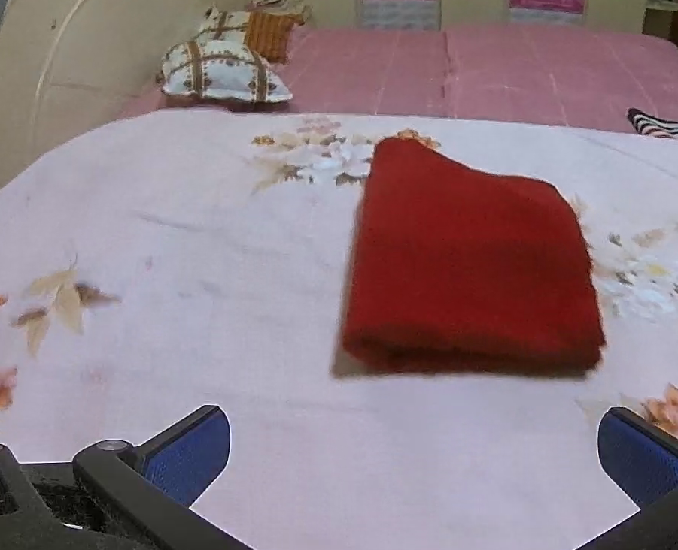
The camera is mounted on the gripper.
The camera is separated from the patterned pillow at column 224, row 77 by 149 cm.
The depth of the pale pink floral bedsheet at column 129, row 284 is 53 cm.
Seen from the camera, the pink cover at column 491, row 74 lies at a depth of 151 cm.
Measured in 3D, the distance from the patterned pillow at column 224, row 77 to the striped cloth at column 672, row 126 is 121 cm.
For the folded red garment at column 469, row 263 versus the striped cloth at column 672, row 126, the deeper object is the striped cloth.
